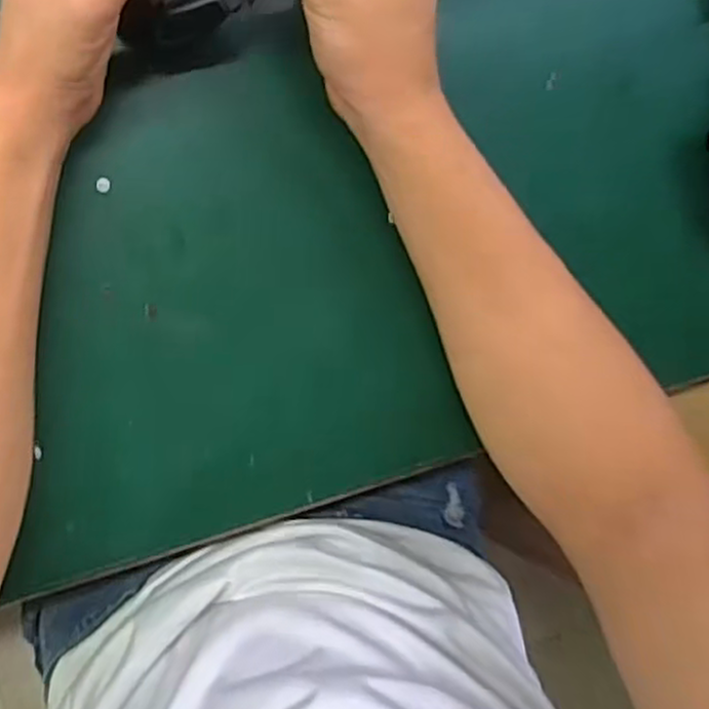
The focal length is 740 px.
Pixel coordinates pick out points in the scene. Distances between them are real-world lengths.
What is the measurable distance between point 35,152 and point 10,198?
0.072 feet

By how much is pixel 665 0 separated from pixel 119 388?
1.174ft

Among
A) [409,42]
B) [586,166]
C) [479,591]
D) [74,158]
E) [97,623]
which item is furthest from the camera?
[479,591]

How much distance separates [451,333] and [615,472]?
8.7 centimetres

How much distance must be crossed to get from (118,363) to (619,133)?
0.29m

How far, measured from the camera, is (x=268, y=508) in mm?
399

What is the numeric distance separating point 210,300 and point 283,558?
170 millimetres

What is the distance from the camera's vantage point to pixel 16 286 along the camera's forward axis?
0.979ft

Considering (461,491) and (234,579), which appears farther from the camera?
(461,491)

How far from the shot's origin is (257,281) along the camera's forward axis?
0.37 m

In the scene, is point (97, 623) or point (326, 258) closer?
point (326, 258)

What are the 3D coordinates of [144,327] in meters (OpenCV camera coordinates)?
(-0.107, -0.014, 0.365)

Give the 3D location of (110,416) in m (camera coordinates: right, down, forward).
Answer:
(-0.123, 0.030, 0.365)

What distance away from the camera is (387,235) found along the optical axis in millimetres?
374

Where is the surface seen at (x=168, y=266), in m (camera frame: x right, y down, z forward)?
(-0.095, -0.045, 0.362)

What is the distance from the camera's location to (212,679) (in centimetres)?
41.2

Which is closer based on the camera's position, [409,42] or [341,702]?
[409,42]

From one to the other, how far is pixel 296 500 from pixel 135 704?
14.7 cm

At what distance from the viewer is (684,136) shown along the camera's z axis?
1.382ft

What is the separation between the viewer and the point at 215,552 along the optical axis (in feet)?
1.54

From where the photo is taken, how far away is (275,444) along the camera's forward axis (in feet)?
1.29

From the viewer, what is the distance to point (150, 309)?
1.193 feet

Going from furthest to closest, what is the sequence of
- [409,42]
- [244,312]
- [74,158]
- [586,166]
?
[586,166], [244,312], [74,158], [409,42]
